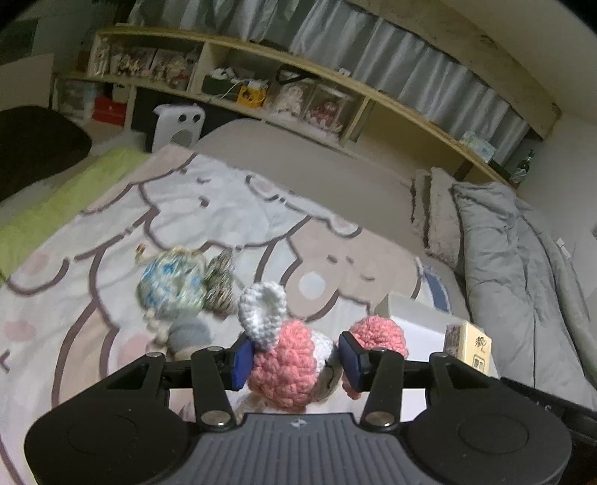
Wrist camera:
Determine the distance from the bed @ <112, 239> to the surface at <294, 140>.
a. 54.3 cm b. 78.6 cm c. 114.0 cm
b.
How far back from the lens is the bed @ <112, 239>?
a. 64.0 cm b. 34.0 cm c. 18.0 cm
b.
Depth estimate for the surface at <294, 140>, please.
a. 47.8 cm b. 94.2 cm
b.
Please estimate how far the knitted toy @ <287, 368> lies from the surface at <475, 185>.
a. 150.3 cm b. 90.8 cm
b.
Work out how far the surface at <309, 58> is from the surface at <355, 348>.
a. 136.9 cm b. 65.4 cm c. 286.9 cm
a.
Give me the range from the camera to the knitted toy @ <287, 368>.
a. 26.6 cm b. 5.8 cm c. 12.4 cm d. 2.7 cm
c.
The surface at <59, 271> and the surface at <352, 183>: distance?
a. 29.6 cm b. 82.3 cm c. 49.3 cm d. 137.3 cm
b.
